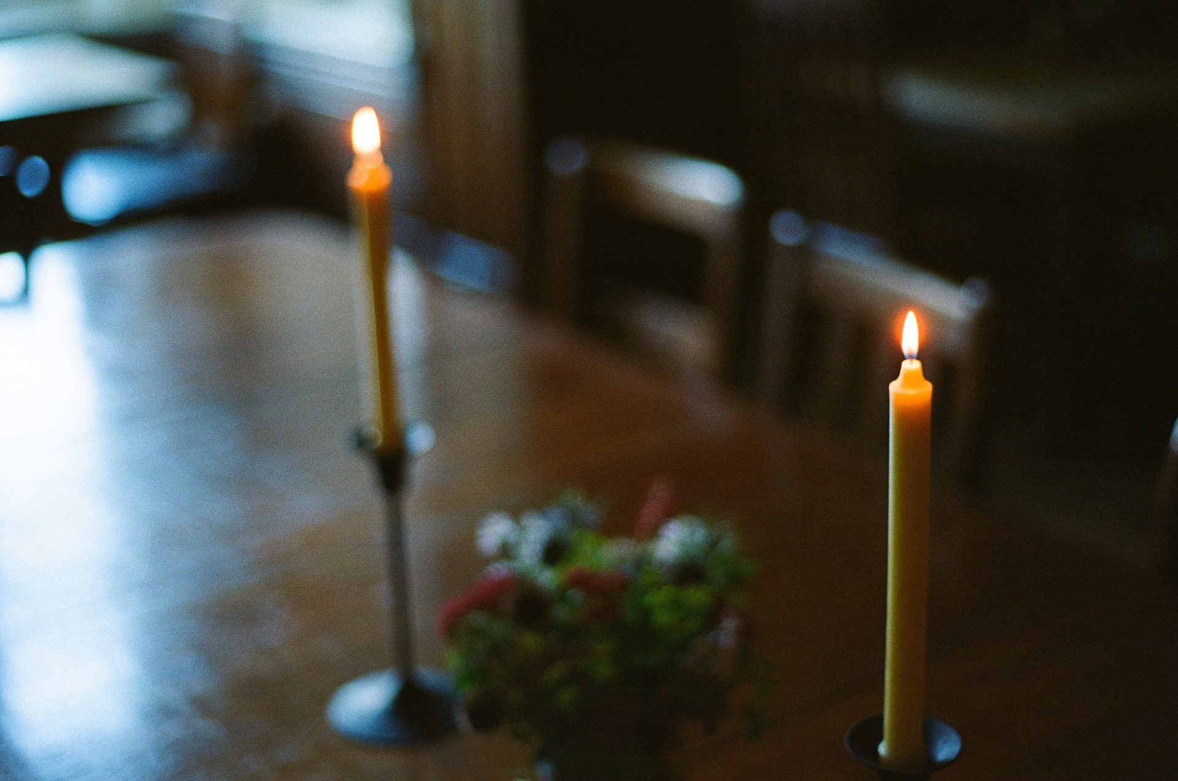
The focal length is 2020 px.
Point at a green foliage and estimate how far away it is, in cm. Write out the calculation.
Position in the image: (604, 632)
Endpoints: (442, 627), (746, 636)
Span in pixels = sqrt((746 - 442)**2 + (636 - 627)**2) = 304 px
True span ~ 17.8 cm
Depth = focal length * true span / span in pixels = 2020 * 17.8 / 304 = 118.3 cm
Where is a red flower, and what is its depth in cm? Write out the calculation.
Position in the image: (475, 600)
Endpoints: (438, 623), (514, 575)
Span in pixels = sqrt((514 - 438)**2 + (623 - 575)**2) = 90 px
True span ~ 5.3 cm
Depth = focal length * true span / span in pixels = 2020 * 5.3 / 90 = 119.0 cm
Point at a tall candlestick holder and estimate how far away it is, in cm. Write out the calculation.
Position in the image: (400, 684)
Endpoints: (394, 743), (405, 427)
Span in pixels = sqrt((405 - 394)**2 + (743 - 427)**2) = 316 px
True span ~ 22.7 cm
Depth = focal length * true span / span in pixels = 2020 * 22.7 / 316 = 145.1 cm
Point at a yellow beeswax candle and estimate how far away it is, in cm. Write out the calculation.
Position in the image: (908, 563)
Endpoints: (901, 768), (912, 316)
Span in pixels = sqrt((912 - 901)**2 + (768 - 316)**2) = 452 px
True span ~ 22.3 cm
Depth = focal length * true span / span in pixels = 2020 * 22.3 / 452 = 99.7 cm
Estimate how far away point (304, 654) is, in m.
1.553
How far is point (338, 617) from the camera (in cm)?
160.9
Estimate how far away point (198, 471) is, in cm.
189.9
